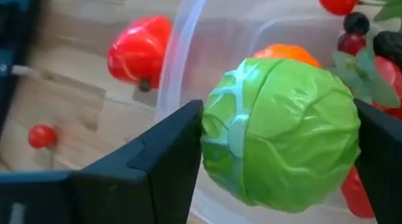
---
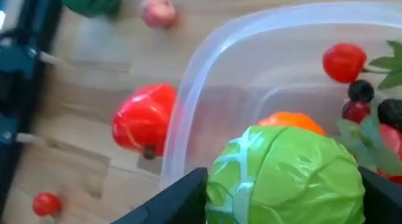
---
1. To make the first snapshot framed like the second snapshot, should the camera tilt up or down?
up
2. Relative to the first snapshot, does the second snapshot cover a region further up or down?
up
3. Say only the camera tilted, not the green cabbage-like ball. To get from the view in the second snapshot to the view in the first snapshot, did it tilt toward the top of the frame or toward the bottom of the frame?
toward the bottom of the frame
